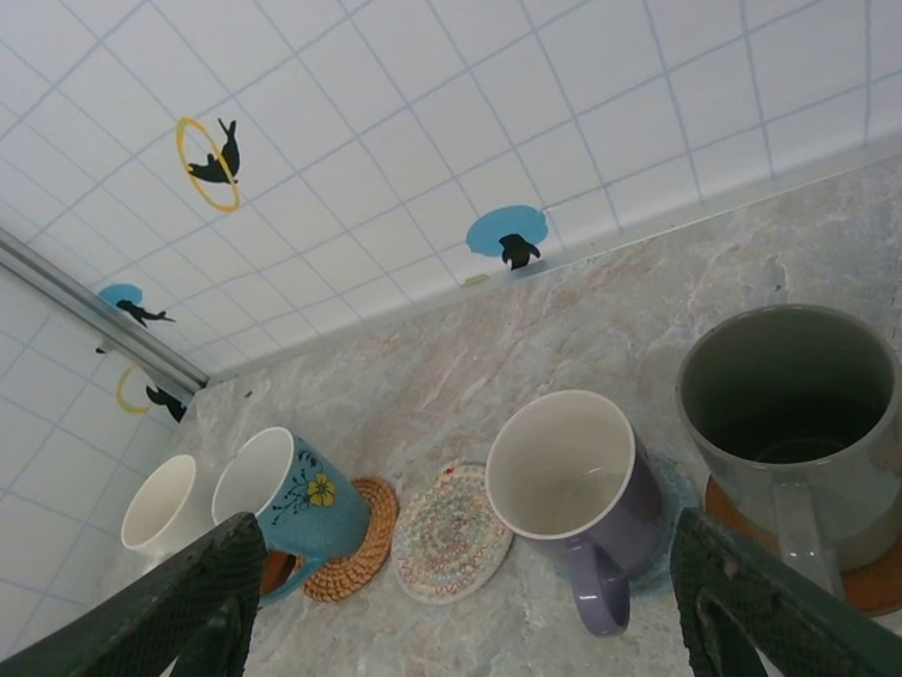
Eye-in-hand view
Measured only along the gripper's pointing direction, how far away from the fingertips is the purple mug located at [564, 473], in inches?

around 8.4 inches

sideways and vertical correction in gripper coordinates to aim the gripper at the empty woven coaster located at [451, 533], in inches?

0.3 inches to the left and 9.2 inches down

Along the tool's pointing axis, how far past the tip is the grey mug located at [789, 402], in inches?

around 6.6 inches

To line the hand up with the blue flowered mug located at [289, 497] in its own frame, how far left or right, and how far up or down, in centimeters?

12.1 centimeters to the left and 19.3 centimeters down

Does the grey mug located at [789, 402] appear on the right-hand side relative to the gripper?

yes

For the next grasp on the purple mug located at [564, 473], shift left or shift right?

right

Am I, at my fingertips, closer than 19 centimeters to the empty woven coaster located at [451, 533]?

no

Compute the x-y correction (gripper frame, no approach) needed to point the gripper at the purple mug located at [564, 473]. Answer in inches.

2.6 inches to the right and 6.4 inches down

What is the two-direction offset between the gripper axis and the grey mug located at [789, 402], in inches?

6.5 inches to the right and 3.1 inches down

